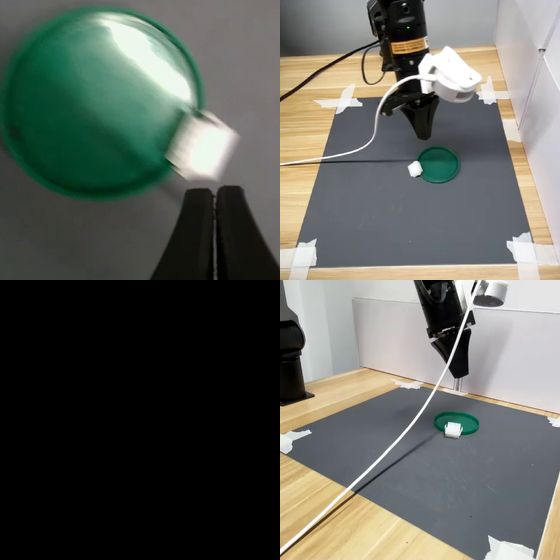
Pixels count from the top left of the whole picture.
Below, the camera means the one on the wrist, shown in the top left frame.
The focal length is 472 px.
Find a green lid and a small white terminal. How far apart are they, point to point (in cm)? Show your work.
Green lid: pixel (96, 101), depth ≈ 21.1 cm
Small white terminal: pixel (203, 146), depth ≈ 21.5 cm
Gap across the image ≈ 5.2 cm
Depth gap = 21.5 - 21.1 = 0.4 cm
Straight-line distance = sqrt(gap across the image^2 + depth gap^2) = sqrt(5.2^2 + 0.4^2) = 5.2 cm
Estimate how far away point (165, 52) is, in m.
0.214
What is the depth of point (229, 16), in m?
0.221
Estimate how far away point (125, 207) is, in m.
0.224
